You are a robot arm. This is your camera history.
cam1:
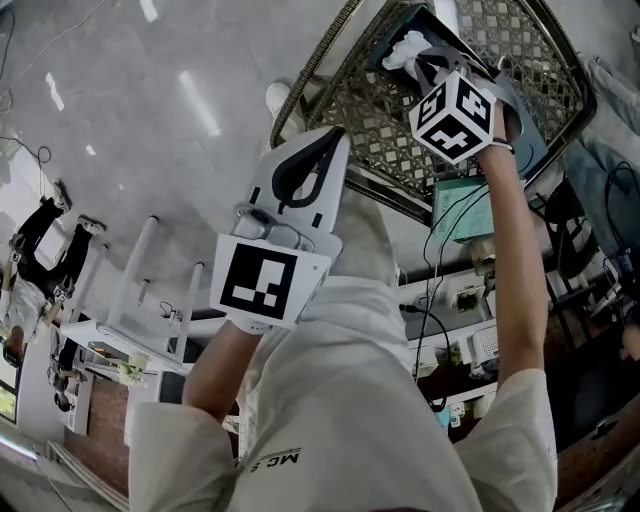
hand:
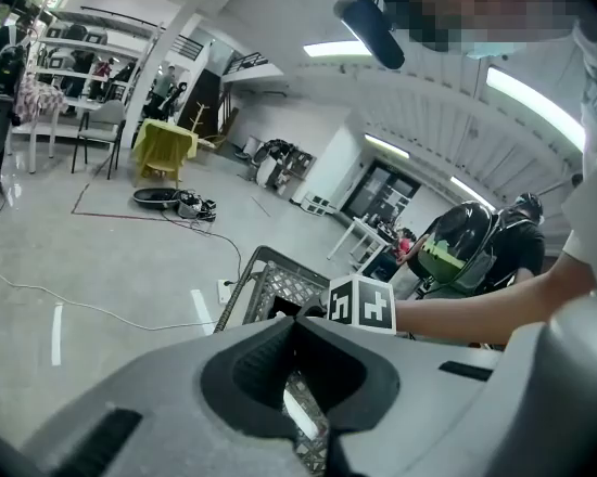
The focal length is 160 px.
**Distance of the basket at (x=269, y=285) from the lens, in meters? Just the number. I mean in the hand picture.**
0.45

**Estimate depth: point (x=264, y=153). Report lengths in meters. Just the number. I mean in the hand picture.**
3.56

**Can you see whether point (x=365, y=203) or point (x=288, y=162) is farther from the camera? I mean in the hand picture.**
point (x=365, y=203)

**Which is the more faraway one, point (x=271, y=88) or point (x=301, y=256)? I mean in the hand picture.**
point (x=271, y=88)

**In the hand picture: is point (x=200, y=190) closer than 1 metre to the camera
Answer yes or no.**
no

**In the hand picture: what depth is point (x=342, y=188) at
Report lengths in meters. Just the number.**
5.11

